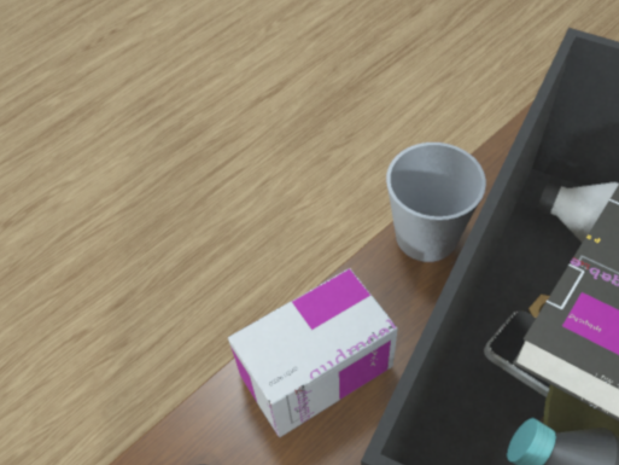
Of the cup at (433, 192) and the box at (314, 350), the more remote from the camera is the cup.
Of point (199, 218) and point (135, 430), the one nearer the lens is point (135, 430).
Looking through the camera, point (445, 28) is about 218.1 cm away.
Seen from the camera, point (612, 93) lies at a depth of 62.3 cm.
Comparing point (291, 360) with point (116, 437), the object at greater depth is point (116, 437).
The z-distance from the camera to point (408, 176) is 67.2 cm.
